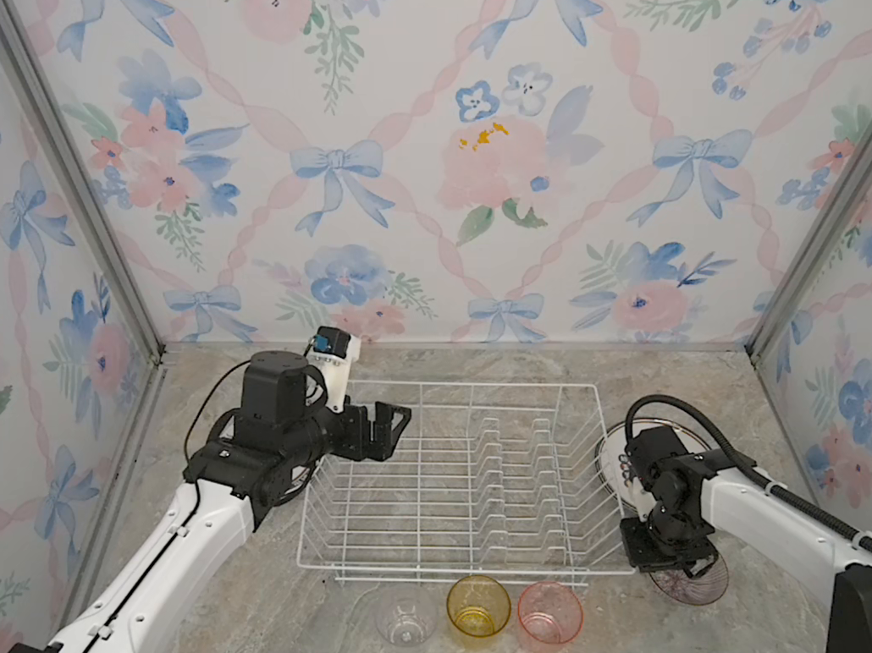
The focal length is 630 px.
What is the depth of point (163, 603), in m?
0.466
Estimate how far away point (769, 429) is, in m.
1.111
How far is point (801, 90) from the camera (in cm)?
89.4
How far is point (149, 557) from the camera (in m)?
0.489
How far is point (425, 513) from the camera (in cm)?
99.8
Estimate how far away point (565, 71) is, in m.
0.876
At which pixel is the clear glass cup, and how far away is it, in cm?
(353, 531), 97.1 cm
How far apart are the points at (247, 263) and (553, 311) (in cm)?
57.3
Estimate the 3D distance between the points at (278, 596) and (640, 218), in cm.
83.7
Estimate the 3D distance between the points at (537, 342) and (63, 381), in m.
0.839
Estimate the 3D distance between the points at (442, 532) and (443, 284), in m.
0.455
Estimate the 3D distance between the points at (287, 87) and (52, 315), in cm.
47.9
